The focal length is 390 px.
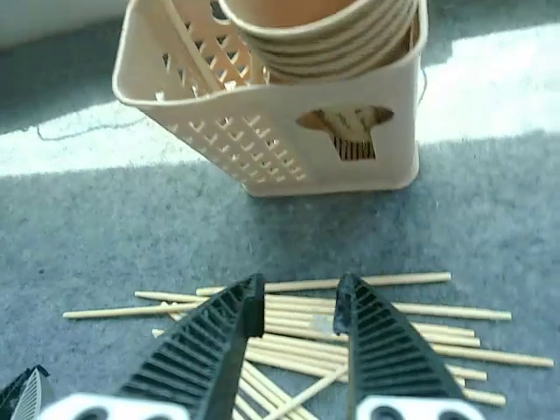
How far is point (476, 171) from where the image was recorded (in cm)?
28.7

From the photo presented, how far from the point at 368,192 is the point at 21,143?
1.262 ft

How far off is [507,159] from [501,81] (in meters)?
0.065

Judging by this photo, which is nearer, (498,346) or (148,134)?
(498,346)

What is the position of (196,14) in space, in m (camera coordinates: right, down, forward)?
(-0.053, -0.112, 0.226)

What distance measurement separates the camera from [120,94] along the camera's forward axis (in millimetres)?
192

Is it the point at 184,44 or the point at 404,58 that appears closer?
the point at 404,58

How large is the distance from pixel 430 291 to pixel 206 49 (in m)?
0.220

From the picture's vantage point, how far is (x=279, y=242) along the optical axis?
316mm

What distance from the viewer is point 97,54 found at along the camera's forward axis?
1.447 ft

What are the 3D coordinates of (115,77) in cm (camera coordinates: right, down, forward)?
(-8.6, -6.6, 19.6)

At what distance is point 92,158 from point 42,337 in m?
0.174

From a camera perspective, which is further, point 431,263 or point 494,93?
point 494,93

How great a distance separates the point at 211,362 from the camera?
0.292 feet

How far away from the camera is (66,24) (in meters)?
0.460

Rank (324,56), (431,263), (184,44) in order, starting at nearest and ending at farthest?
(324,56)
(184,44)
(431,263)

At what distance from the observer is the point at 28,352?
0.358 m

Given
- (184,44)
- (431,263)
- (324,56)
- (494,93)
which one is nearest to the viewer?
(324,56)

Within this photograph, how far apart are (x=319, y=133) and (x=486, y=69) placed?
17.7 centimetres

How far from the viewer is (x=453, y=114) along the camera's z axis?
0.305 meters

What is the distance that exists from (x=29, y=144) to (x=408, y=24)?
431 millimetres

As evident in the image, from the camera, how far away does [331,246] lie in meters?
0.303

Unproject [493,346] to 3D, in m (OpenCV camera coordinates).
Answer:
(0.131, 0.088, 0.254)
